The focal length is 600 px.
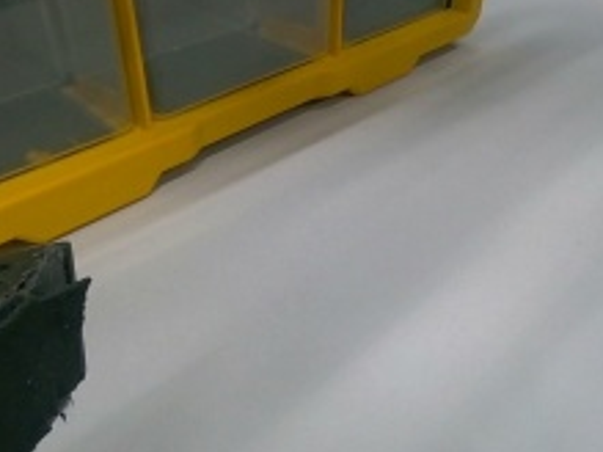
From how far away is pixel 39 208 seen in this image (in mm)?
230

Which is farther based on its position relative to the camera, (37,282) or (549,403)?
(549,403)

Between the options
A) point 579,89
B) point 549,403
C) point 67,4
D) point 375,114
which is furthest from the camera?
point 579,89

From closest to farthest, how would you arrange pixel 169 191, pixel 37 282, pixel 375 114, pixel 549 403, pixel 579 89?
pixel 37 282
pixel 549 403
pixel 169 191
pixel 375 114
pixel 579 89

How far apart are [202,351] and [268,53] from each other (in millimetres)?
163

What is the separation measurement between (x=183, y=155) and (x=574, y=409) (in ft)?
0.60

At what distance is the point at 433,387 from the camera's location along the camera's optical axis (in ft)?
0.61

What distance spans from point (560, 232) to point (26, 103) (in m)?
0.21

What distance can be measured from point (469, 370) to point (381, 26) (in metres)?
0.23

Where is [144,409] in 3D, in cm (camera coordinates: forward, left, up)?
(17.9, 4.7, -5.5)

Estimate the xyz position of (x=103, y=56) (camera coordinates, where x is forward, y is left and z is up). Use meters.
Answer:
(0.233, 0.077, 0.066)

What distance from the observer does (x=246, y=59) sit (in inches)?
11.35

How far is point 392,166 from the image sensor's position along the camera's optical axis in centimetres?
28.6

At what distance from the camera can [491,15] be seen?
45.9 centimetres

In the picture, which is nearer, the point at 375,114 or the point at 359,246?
the point at 359,246

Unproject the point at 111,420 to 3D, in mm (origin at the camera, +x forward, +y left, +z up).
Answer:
(176, 56, -57)

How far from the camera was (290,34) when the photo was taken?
303mm

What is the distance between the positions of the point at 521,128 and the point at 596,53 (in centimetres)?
13.2

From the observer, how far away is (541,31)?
17.05 inches

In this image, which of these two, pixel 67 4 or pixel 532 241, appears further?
pixel 532 241

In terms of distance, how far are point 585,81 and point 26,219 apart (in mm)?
324

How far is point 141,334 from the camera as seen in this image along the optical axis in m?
0.20

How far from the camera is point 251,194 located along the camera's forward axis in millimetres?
267
